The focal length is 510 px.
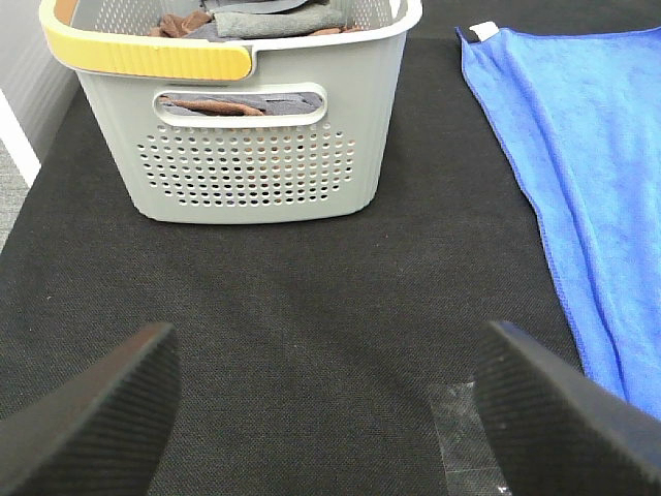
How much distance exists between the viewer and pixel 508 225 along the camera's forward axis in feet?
1.581

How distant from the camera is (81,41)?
32.0 cm

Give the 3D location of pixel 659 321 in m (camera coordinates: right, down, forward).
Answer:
(0.260, 0.076, 0.404)

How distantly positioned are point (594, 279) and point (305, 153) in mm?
264

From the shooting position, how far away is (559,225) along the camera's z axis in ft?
1.572

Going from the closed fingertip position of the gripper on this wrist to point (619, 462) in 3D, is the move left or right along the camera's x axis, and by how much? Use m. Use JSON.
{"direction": "right", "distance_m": 0.039}

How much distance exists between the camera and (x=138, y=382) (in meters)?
0.096

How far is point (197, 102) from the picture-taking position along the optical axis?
37.4 cm

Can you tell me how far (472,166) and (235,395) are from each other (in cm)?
33.0

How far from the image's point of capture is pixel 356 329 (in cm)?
40.5

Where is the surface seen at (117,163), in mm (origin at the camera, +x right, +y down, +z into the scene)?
(-174, -51, 423)

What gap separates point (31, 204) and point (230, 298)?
0.227 metres

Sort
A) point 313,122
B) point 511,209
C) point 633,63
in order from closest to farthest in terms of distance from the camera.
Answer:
point 313,122, point 511,209, point 633,63

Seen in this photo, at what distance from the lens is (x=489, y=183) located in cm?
52.0

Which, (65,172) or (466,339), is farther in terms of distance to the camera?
(65,172)

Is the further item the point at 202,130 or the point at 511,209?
the point at 511,209

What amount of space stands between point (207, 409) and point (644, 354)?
0.324m

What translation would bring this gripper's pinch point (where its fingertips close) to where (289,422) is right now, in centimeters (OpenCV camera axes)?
(-2.7, 10.5, 23.5)

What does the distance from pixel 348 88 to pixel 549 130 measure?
31.0 centimetres

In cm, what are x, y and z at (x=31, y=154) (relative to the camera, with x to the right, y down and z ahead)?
(-34.8, -8.3, 60.3)

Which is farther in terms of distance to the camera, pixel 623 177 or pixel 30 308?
pixel 623 177

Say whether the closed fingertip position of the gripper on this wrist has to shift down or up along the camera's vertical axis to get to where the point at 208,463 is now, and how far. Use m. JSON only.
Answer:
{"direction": "down", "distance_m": 0.124}

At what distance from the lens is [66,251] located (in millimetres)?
451

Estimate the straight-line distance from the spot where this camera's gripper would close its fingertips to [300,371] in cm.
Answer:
27.2

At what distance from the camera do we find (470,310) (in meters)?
0.419

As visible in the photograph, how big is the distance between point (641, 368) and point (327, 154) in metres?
0.284

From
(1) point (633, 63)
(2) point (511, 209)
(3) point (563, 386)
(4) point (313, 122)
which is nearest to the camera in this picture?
(3) point (563, 386)
